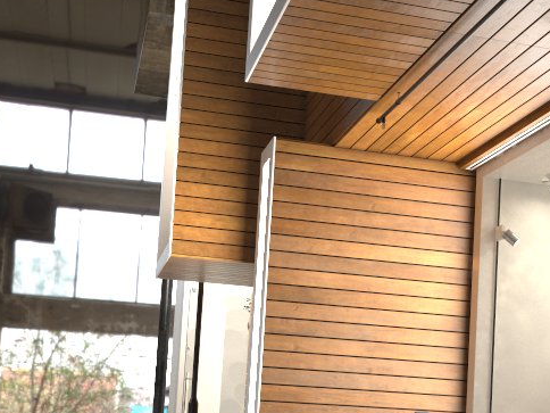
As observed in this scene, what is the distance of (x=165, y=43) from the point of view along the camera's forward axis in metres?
12.1

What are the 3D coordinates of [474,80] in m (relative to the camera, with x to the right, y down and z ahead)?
(1.30, -0.82, 6.62)

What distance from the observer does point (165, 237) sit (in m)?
10.6

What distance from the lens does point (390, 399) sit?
8062mm

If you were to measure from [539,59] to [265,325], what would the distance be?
10.1 ft

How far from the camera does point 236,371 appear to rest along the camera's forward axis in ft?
40.5

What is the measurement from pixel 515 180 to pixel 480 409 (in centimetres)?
194

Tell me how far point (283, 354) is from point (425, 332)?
1.22 meters

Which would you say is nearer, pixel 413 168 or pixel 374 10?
pixel 374 10

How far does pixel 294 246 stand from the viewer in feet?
26.8

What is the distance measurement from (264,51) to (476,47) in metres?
1.31

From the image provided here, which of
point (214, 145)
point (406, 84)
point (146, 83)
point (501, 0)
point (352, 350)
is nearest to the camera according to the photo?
point (501, 0)

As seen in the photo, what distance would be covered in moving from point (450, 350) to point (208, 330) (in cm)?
443

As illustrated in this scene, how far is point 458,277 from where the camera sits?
839 cm

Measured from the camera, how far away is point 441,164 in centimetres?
855

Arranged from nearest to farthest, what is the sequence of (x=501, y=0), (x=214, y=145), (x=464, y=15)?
(x=501, y=0), (x=464, y=15), (x=214, y=145)

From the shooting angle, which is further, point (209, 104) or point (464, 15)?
point (209, 104)

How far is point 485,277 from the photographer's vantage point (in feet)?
27.0

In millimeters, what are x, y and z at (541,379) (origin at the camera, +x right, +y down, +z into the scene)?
(2220, 1425, 8162)

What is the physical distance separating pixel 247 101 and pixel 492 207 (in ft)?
8.45

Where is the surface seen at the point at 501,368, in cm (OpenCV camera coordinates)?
(187, 132, 811)

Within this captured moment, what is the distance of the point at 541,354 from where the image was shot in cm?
820

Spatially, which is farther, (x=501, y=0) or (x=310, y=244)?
(x=310, y=244)
